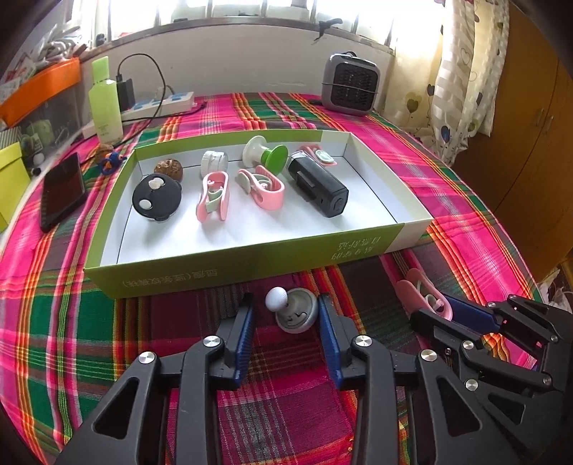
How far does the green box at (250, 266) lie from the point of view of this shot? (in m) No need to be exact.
0.12m
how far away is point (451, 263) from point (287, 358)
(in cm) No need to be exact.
17cm
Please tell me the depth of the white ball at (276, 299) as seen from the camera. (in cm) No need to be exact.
11cm
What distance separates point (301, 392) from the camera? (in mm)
98mm
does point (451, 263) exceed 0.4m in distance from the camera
no
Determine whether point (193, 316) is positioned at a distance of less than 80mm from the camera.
no
